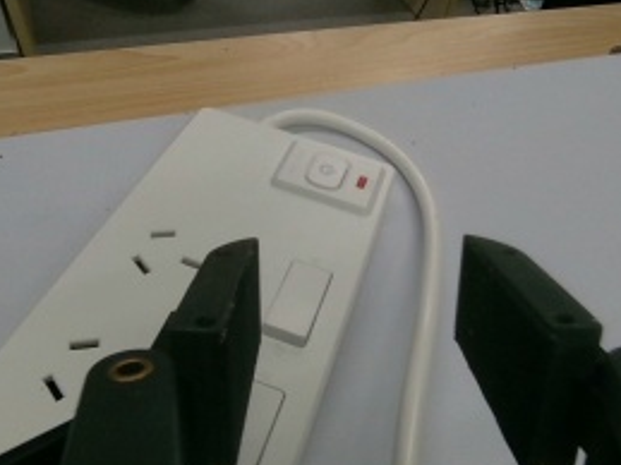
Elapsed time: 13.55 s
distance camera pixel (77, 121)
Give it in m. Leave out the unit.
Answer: 0.271
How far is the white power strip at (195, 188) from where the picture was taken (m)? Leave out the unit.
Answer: 0.187
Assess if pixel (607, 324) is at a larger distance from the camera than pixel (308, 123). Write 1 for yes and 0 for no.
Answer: 0
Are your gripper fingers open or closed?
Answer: Open, with a gap between them
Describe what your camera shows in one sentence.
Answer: A white power strip with its cable lies on a pale surface with a wooden edge, seen between two dark gripper fingers.
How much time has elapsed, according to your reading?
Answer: The elapsed time is 13.55 s.
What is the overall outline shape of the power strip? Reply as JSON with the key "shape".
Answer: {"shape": "rectangular"}
